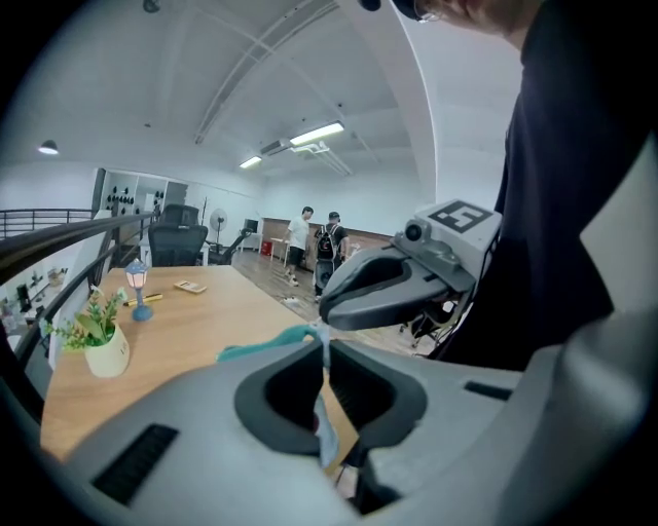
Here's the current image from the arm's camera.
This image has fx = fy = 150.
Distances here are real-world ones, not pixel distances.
Query: Point (x=240, y=177) to point (x=320, y=176), how far?
Result: approximately 2.87 meters
Query: how far away is point (x=229, y=214) from point (x=389, y=126)
Result: approximately 5.10 meters
Query: What is the distance between the camera and point (x=255, y=145)?
Result: approximately 3.47 meters
Query: Distance, point (x=255, y=145) to point (x=288, y=324)?
Result: approximately 4.94 meters
Query: Point (x=389, y=126) — depth?
Result: approximately 2.04 meters
Query: Which is farther away in this picture, point (x=446, y=323) or point (x=288, y=324)?
Result: point (x=288, y=324)
Query: How far is point (x=240, y=177) from where the picture was taken?
Result: approximately 4.49 meters
Query: Point (x=229, y=214) is how far from the camera?
Result: approximately 4.60 meters
